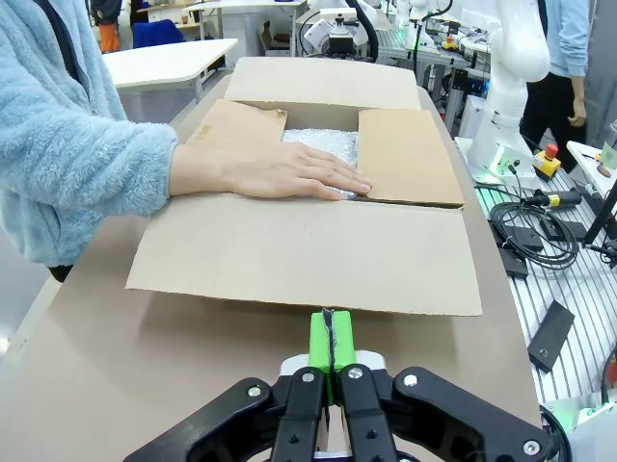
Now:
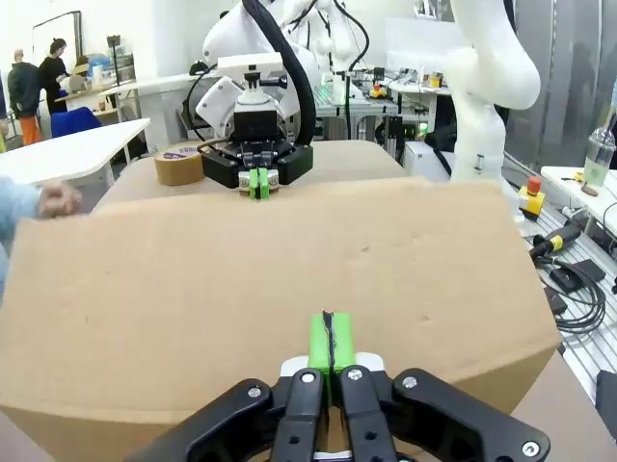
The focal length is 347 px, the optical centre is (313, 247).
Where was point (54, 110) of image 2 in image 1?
[136, 20]
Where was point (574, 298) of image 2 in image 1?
[552, 244]
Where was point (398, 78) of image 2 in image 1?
[470, 35]
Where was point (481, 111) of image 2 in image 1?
[506, 78]
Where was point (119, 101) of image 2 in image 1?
[202, 17]
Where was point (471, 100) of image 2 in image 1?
[500, 68]
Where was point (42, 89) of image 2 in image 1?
[124, 0]
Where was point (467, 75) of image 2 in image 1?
[499, 47]
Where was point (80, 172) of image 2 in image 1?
[176, 78]
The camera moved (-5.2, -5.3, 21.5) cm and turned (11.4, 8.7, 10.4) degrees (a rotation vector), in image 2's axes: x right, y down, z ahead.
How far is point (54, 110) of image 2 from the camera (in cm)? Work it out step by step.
In image 1: (136, 20)
Lens distortion: too large to triangulate
Depth by eye ≈ 296.5 cm
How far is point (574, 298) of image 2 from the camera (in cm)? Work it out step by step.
In image 1: (552, 244)
Lens distortion: too large to triangulate
Depth by eye ≈ 53.0 cm
